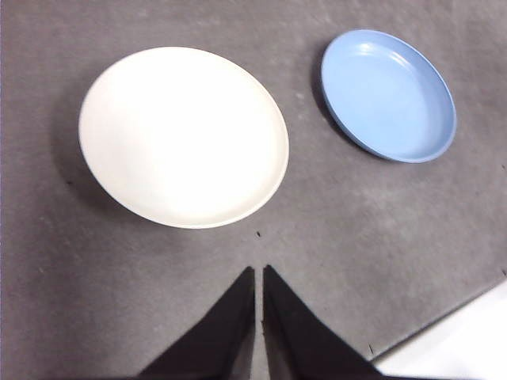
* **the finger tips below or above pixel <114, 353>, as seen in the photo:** Above.
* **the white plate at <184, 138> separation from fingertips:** 28.1 cm.
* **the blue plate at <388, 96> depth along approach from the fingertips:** 40.3 cm.
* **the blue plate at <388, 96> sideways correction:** Right 17.6 cm.
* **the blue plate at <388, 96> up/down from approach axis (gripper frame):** Up 1.8 cm.
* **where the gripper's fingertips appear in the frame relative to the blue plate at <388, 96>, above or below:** Below.
